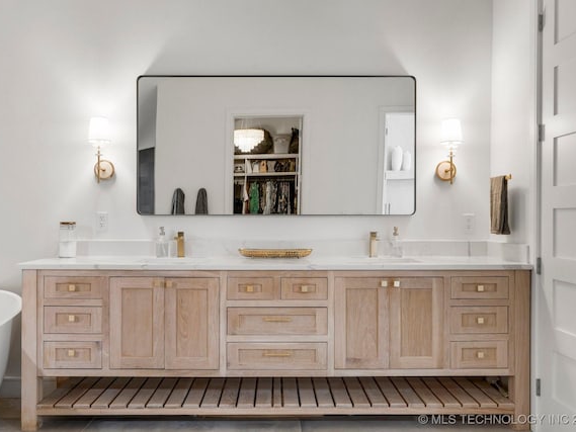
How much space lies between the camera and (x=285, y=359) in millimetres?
2250

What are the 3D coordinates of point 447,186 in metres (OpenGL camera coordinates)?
(1.01, 0.19, -2.79)

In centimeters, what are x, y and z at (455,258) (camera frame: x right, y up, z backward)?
(100, -25, -264)

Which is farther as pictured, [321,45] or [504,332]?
[321,45]

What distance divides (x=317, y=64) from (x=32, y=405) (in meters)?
2.51

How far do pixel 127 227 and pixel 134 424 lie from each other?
3.74ft

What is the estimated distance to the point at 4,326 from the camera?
2.19 m

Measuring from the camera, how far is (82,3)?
273 centimetres

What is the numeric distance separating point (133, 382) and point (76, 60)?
78.9 inches

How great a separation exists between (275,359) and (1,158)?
2.10 metres

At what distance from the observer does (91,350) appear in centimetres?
223

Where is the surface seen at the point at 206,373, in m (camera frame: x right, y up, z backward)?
(-0.42, -0.81, -2.24)

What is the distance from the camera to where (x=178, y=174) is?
271 cm

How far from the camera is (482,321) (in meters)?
2.28

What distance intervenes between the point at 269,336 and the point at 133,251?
107 centimetres

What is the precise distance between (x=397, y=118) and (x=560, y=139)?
906mm

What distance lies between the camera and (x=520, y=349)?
2281 millimetres

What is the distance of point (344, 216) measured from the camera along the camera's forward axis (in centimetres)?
276

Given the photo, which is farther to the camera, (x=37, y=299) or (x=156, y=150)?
(x=156, y=150)

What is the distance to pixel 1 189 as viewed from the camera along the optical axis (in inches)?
106

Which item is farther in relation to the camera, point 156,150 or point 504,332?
point 156,150
